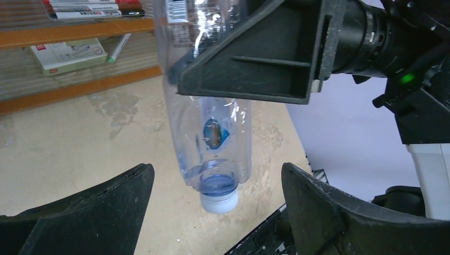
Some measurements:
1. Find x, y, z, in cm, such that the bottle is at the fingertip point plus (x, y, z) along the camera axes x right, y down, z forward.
(-0.4, -3.0, 0.2)
